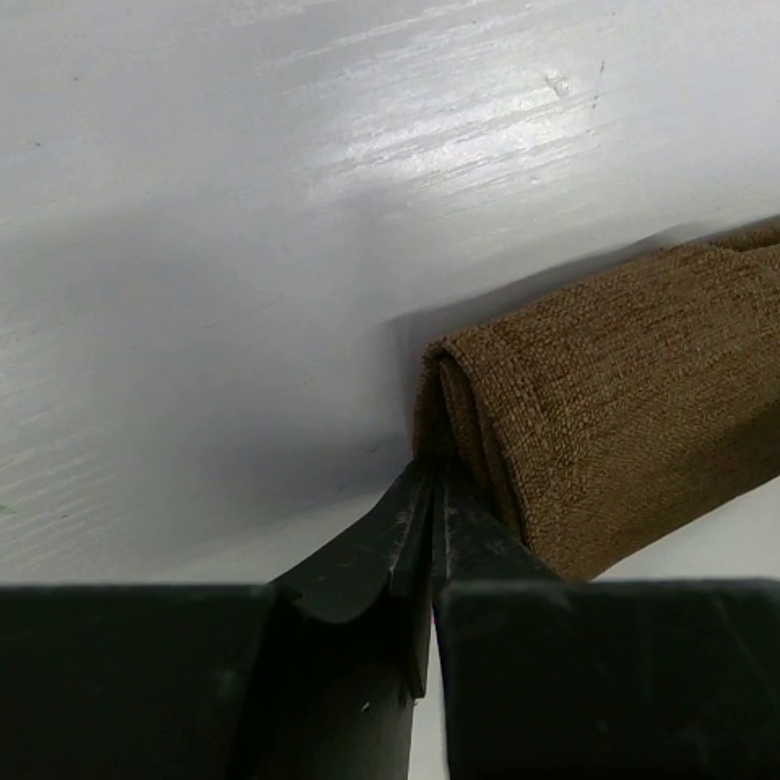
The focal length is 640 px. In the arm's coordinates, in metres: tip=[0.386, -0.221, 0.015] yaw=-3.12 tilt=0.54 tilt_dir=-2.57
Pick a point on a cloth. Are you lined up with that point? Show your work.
Cloth: at (657, 389)
Spot straight below the gripper: (431, 461)
Error right in the picture ≈ 0.043 m
Error up in the picture ≈ 0.022 m
Picture right, in the arm's axes = (cos(yaw), sin(yaw)) = (cos(-3.12), sin(-3.12)) = (-1.000, -0.022)
Picture up, in the arm's axes = (-sin(yaw), cos(yaw)) = (0.022, -1.000)
Move = error right × picture right + error up × picture up = 0.043 × (-1.000, -0.022) + 0.022 × (0.022, -1.000) = (-0.043, -0.023) m
New position = tip + move = (0.386, -0.221) + (-0.043, -0.023) = (0.343, -0.244) m
Distance to move = √((-0.043)² + (-0.023)²) = 0.049 m
Lined up (within 0.02 m)? 0.049 ≥ 0.02, so no
